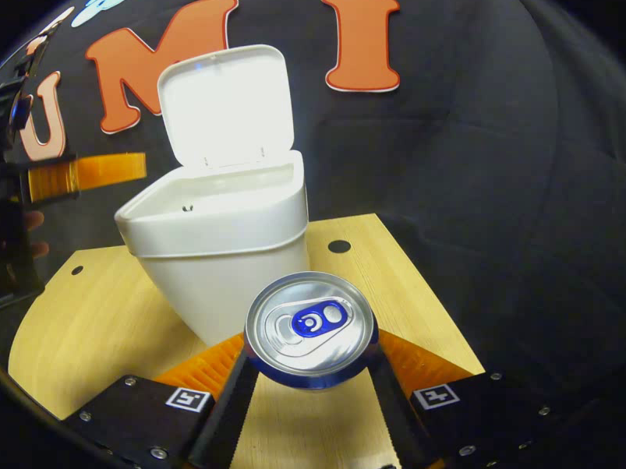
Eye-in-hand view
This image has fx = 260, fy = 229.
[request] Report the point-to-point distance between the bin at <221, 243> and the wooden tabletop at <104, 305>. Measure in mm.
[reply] 517
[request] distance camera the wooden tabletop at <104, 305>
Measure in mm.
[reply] 423
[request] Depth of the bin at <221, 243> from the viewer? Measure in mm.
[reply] 196
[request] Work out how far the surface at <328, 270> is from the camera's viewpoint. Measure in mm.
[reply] 504
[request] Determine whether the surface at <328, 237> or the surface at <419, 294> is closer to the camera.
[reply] surface at <419, 294>
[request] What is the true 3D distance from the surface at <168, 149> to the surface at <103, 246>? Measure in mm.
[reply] 532
